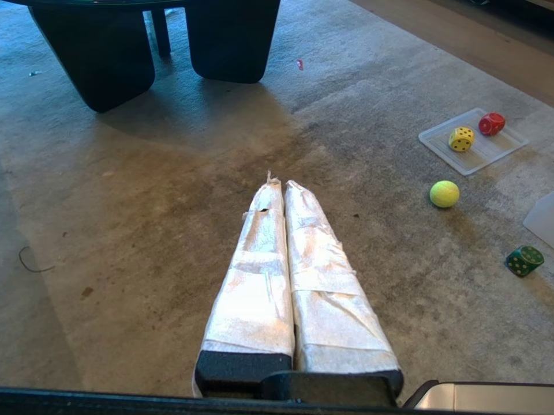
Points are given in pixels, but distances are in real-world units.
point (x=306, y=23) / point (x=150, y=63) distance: 71 cm
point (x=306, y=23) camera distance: 154 cm
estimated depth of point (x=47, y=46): 134 cm
